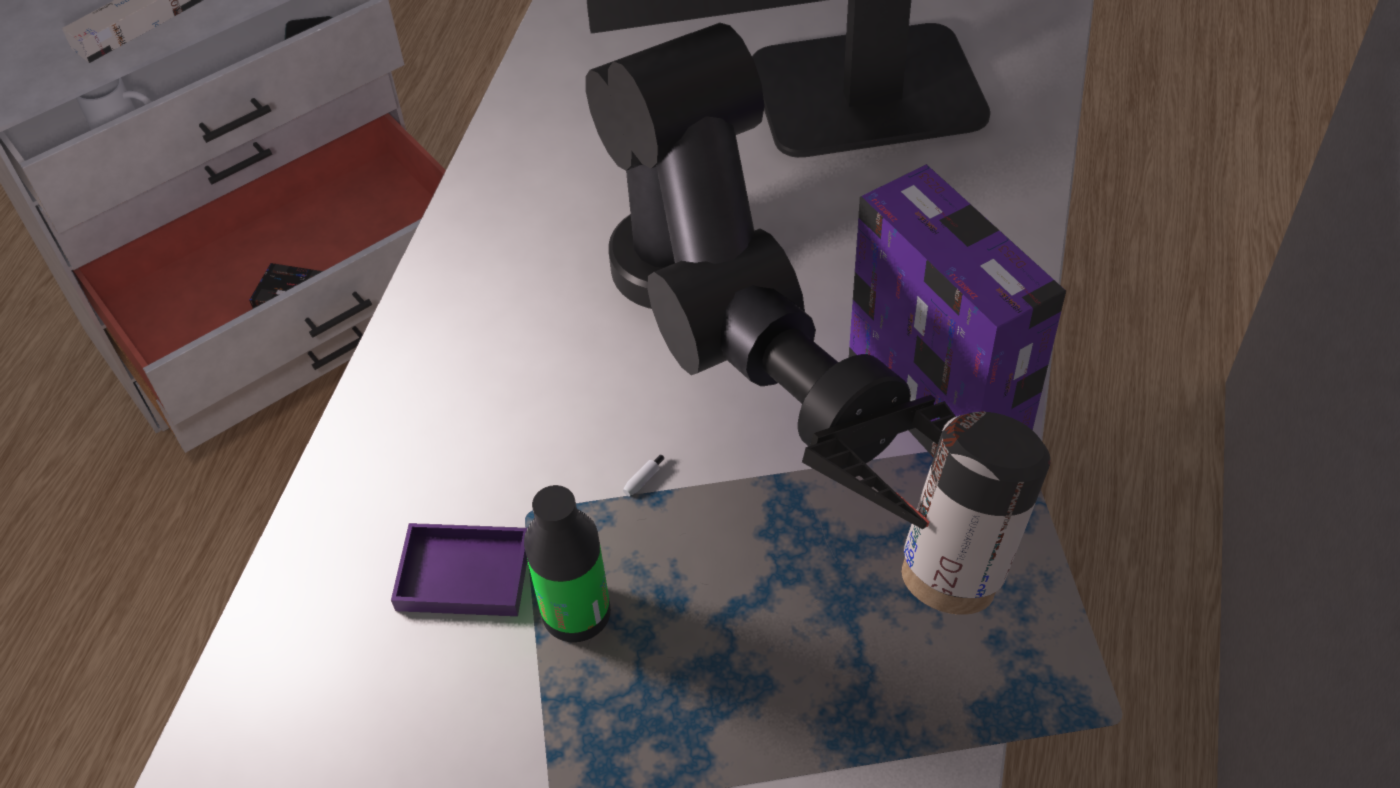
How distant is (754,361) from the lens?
1049 millimetres

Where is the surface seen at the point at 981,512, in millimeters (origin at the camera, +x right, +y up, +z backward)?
(176, -74, -893)

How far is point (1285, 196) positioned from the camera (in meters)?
2.659

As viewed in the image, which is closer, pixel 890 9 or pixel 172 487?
pixel 890 9

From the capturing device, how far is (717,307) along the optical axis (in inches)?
41.60

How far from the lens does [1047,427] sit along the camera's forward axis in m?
2.350

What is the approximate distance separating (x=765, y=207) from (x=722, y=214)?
30.4 cm

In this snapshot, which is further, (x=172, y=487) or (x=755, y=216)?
(x=172, y=487)

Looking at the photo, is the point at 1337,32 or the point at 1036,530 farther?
the point at 1337,32

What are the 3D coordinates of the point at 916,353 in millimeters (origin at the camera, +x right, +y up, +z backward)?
(170, 32, -1122)

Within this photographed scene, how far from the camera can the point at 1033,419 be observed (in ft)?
3.727

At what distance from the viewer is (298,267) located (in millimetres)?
2215

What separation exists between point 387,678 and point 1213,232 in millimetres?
1996

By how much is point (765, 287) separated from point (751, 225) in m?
0.056

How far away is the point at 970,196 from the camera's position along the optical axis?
1.370 meters

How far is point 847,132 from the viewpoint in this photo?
1418 mm

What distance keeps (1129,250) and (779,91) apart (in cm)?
132.7

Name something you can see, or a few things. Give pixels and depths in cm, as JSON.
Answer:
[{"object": "jar", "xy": [974, 511], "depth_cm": 89.4}, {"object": "tray", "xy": [461, 570], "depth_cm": 112.7}]
